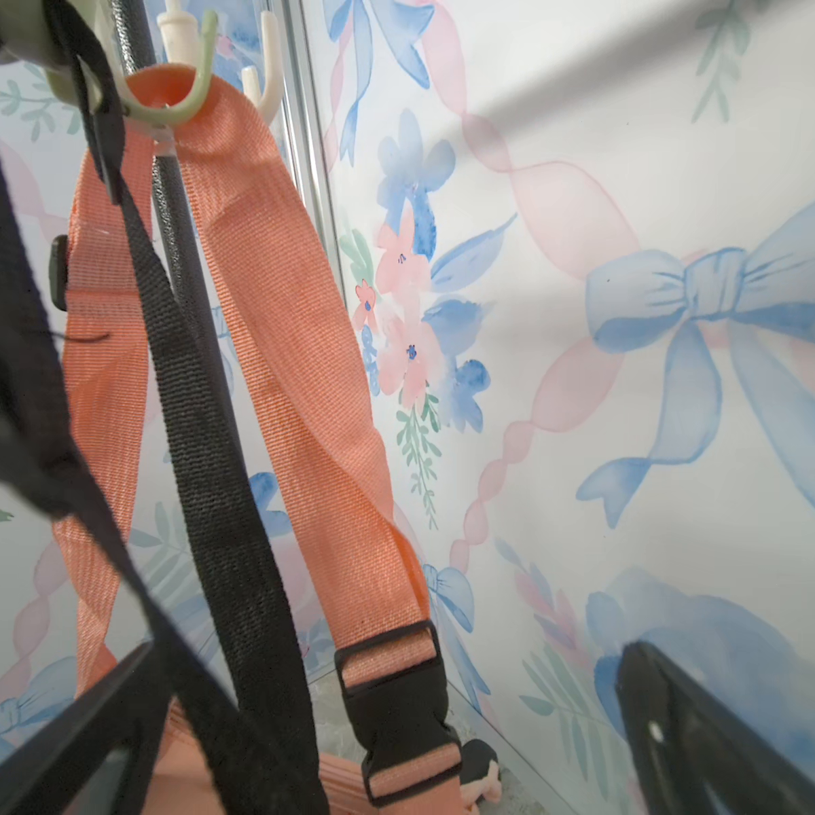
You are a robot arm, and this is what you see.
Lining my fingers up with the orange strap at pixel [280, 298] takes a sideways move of 5 cm to the left.
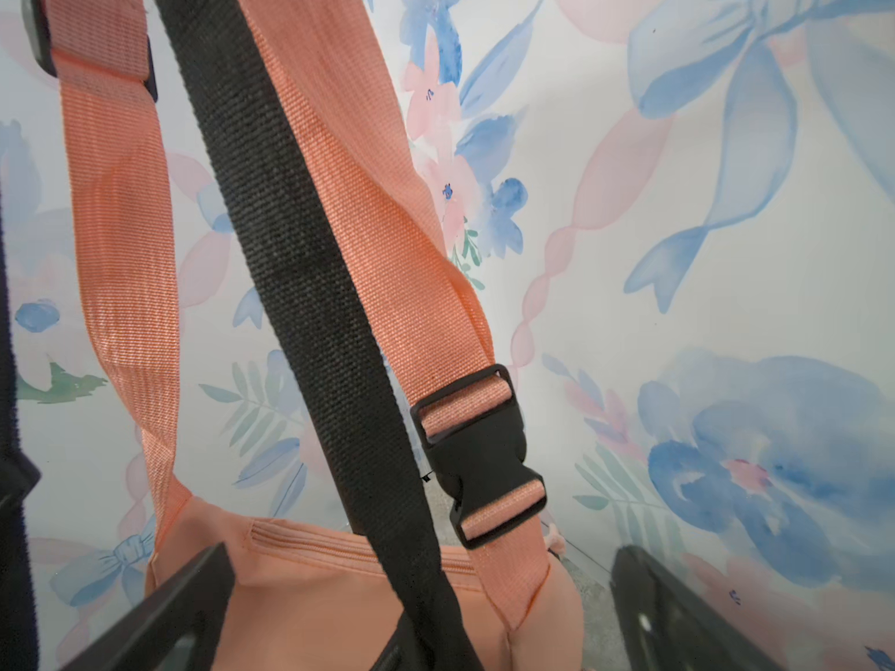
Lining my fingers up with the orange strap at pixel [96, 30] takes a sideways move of 12 cm to the left.
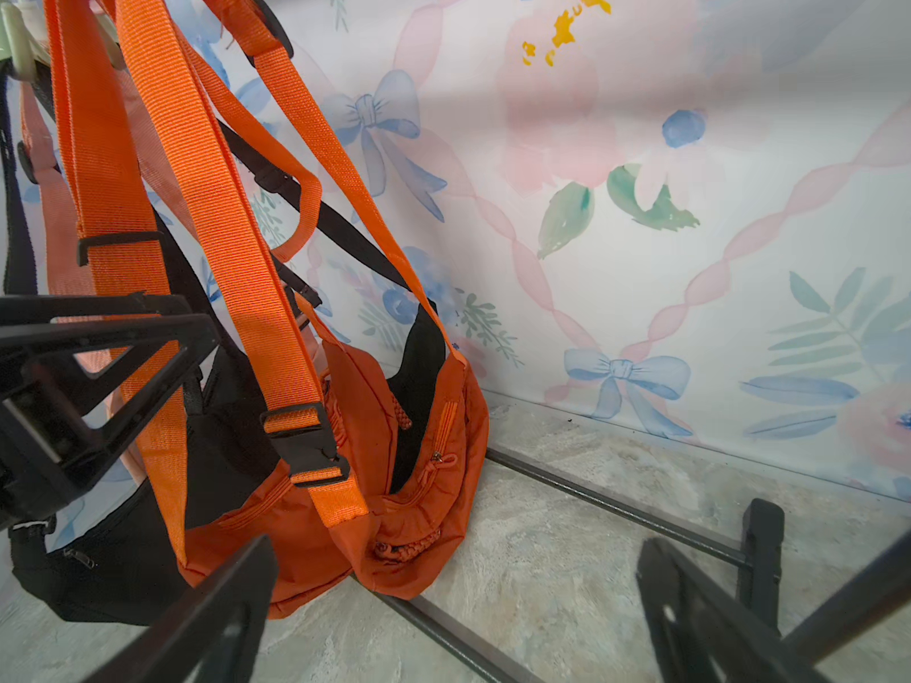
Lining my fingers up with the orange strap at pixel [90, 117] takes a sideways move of 21 cm to the left.
